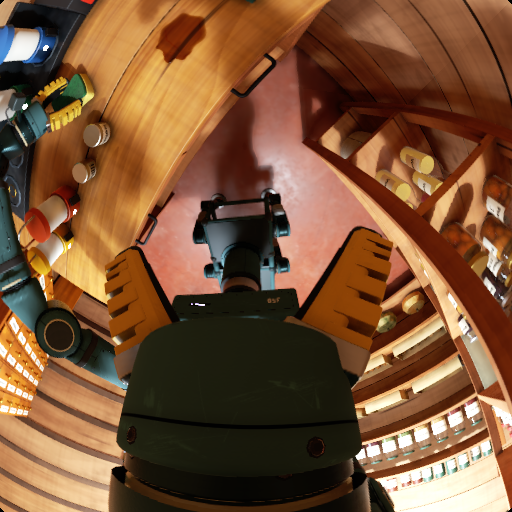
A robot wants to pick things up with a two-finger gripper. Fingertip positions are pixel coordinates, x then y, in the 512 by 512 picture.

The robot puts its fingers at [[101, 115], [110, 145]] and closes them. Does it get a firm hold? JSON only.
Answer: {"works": true}

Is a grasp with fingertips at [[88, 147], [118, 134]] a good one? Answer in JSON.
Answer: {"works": true}

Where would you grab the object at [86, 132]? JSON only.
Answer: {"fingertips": [[98, 117], [103, 148]]}

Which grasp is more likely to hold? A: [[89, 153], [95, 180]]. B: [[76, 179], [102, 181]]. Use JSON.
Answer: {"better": "A", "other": "slips"}

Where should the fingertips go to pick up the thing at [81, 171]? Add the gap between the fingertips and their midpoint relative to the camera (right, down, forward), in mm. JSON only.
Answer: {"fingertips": [[82, 155], [93, 181]], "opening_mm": 67, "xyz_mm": [-367, -191, 345]}

